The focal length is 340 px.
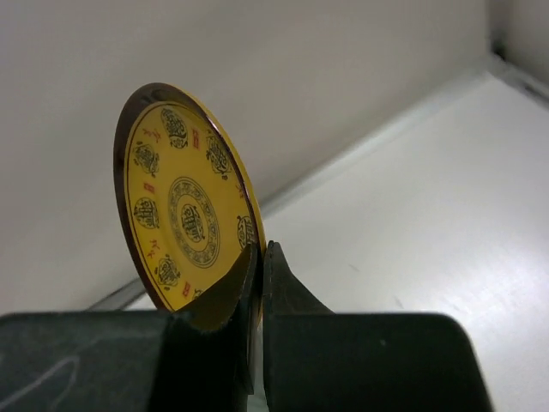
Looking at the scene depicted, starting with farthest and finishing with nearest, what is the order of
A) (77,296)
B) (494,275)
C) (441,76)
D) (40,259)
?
(77,296) > (40,259) > (441,76) > (494,275)

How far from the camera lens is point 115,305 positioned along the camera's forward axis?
2.038 feet

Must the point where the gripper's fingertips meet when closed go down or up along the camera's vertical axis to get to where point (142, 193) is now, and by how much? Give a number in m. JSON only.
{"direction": "up", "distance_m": 0.029}

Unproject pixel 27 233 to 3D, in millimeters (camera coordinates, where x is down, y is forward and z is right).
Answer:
(37, 489, -364)

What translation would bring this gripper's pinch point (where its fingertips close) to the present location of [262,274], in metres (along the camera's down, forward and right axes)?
(0.004, -0.031, 0.001)

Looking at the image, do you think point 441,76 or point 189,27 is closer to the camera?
point 189,27

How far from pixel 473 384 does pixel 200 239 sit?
16.9 centimetres

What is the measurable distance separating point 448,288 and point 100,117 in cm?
44.2

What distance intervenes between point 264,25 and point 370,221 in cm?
27.2

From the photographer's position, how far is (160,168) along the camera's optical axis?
0.635ft

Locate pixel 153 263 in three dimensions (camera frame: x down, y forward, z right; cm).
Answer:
(3.6, 22.0, -8.0)

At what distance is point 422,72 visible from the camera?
479 mm

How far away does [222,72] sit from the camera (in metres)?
0.405

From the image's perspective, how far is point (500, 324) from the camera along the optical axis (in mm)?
327

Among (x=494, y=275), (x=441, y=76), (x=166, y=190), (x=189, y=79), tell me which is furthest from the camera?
(x=441, y=76)

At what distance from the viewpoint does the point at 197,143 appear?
166 mm

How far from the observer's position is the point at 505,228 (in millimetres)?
365

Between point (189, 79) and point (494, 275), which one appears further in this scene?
point (189, 79)

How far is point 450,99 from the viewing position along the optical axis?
0.488 metres

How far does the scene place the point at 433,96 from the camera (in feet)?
1.672

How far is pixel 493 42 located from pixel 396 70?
5.81 inches

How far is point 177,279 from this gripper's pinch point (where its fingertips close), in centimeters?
8.9

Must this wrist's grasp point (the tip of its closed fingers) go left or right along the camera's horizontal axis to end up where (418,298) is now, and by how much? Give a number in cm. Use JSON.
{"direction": "right", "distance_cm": 16.3}

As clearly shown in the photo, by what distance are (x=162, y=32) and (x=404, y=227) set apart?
0.357m

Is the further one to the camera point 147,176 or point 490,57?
point 490,57

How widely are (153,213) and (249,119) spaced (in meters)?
0.281

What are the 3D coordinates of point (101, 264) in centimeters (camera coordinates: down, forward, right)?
(9.7, 57.9, -30.0)
